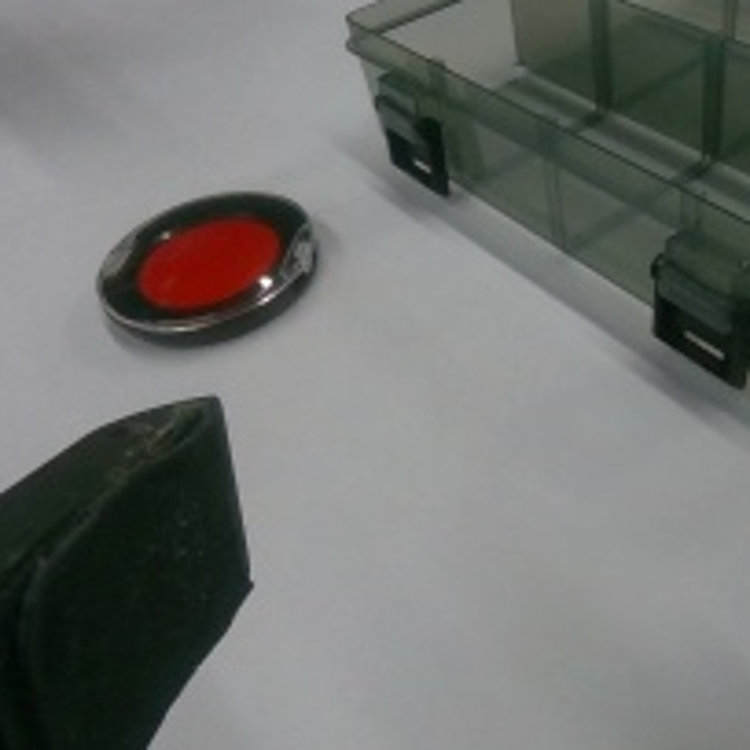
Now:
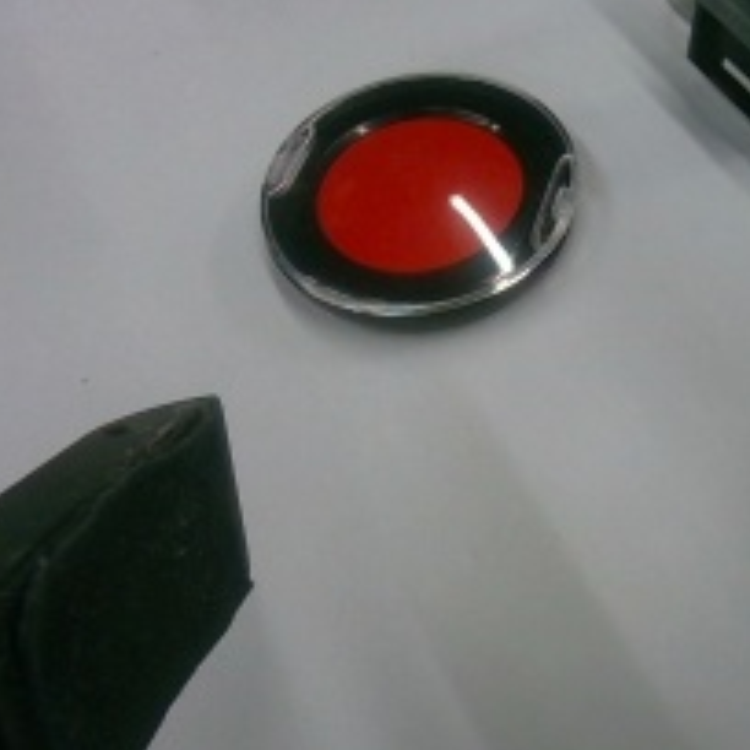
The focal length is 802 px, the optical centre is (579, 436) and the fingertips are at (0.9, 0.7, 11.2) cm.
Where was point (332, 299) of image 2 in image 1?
[150, 327]
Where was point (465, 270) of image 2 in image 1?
[240, 295]
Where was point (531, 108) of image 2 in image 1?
[282, 203]
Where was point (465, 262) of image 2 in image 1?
[240, 292]
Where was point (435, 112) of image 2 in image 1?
[217, 217]
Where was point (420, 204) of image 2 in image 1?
[210, 267]
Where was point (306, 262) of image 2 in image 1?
[132, 311]
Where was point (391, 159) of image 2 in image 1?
[188, 247]
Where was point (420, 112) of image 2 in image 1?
[207, 218]
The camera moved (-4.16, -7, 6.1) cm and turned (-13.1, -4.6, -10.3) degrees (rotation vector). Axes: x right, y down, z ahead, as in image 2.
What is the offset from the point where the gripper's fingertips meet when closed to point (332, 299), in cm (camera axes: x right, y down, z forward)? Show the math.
Match in image 1: (150, 327)
Lens distortion: small
Without the rotation = (150, 327) rotated by (13.1, 4.6, 10.3) degrees = (247, 66)
Parallax in y = 66 − 299 = -233 px
Pixels from centre = 66 − 436 = -370 px
Depth = (focal length × move down − pixels from centre × move ahead) ÷ parallax = (802 × (-7) − (-370) × 6.1) ÷ (-233) = (-5614 − (-2257)) ÷ (-233) = -3357 ÷ (-233) = 14.4 cm
Right of the camera = (x − centre x) × depth ÷ focal length = (332 − 579) × 14.4 ÷ 802 = -4.4 cm
Down from the camera = (y − centre y) × depth ÷ focal length = (299 − 436) × 14.4 ÷ 802 = -2.5 cm
Offset = (right, down, depth) − fingertips = (-4.4, -2.5, 14.4) − (0.9, 0.7, 11.2) = (-5.3, -3.2, 3.2) cm
Between the fingers? no
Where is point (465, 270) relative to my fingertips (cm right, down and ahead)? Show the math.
Match in image 1: (240, 295)
Lens distortion: small
Without the rotation = (240, 295) rotated by (13.1, 4.6, 10.3) degrees = (339, 45)
Parallax in y = 45 − 270 = -225 px
Pixels from centre = 45 − 436 = -391 px
Depth = (focal length × move down − pixels from centre × move ahead) ÷ parallax = (802 × (-7) − (-391) × 6.1) ÷ (-225) = (-5614 − (-2385.1)) ÷ (-225) = -3228.9 ÷ (-225) = 14.4 cm
Right of the camera = (x − centre x) × depth ÷ focal length = (465 − 579) × 14.4 ÷ 802 = -2.0 cm
Down from the camera = (y − centre y) × depth ÷ focal length = (270 − 436) × 14.4 ÷ 802 = -3.0 cm
Offset = (right, down, depth) − fingertips = (-2.0, -3.0, 14.4) − (0.9, 0.7, 11.2) = (-2.9, -3.7, 3.2) cm
Between the fingers? no
